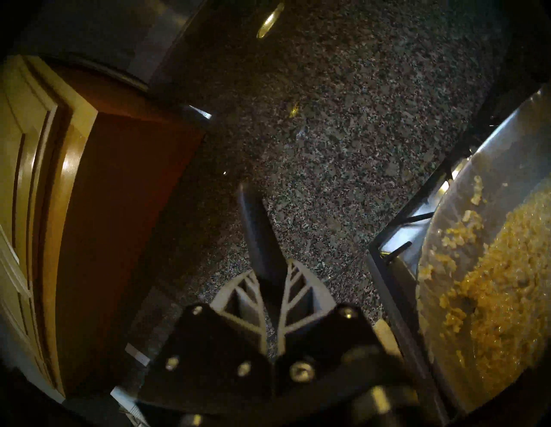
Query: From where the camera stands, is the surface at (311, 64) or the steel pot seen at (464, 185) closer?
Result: steel pot seen at (464, 185)
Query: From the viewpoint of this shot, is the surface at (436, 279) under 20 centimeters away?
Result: Yes.
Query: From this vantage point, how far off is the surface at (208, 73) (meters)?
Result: 0.435
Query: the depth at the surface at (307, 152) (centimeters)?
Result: 44.5
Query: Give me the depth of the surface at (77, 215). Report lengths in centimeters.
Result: 27.2
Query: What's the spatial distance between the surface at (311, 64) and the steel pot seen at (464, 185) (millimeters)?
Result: 393
